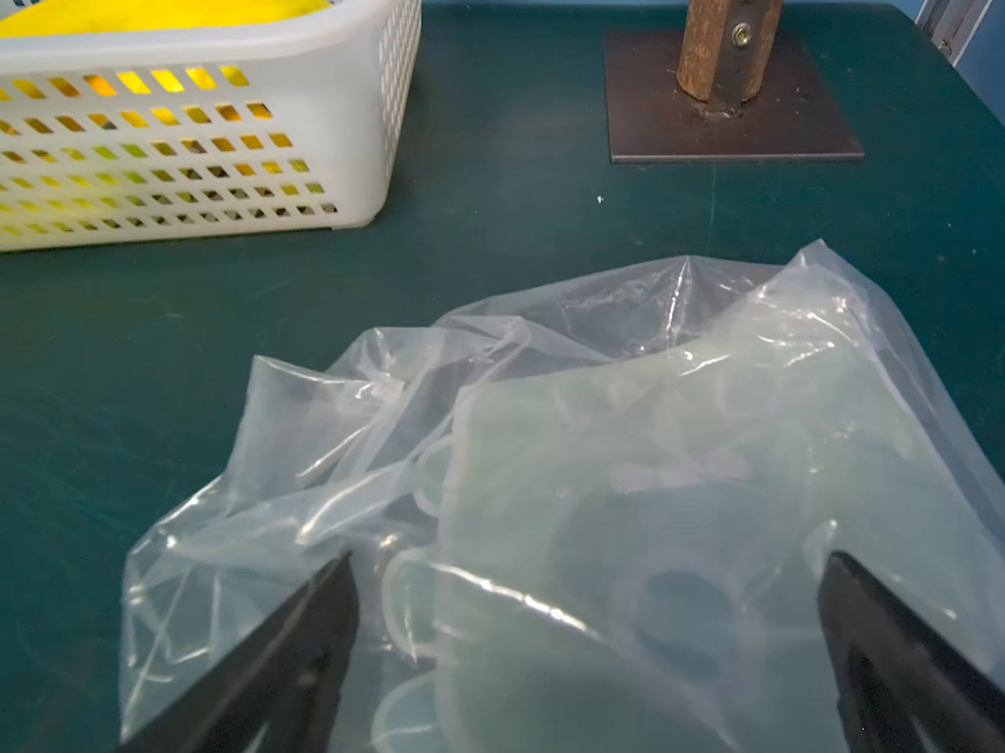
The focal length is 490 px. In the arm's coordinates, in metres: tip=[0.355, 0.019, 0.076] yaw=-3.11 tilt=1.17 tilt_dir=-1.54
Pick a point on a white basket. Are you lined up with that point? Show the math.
White basket: at (76, 140)
Going straight down, the gripper lands at: (575, 664)
Error right in the image ≈ -0.211 m
Error up in the image ≈ 0.164 m
Image right, in the arm's axes = (cos(yaw), sin(yaw)) = (cos(-3.11), sin(-3.11)) = (-1.000, -0.032)
Image up, in the arm's axes = (-sin(yaw), cos(yaw)) = (0.032, -1.000)
Move = error right × image right + error up × image up = -0.211 × (-1.000, -0.032) + 0.164 × (0.032, -1.000) = (0.216, -0.157) m
New position = tip + move = (0.355, 0.019) + (0.216, -0.157) = (0.571, -0.138) m
Length of the move = √(0.216² + (-0.157)²) = 0.267 m
Lined up (within 0.02 m)? 0.267 ≥ 0.02, so no
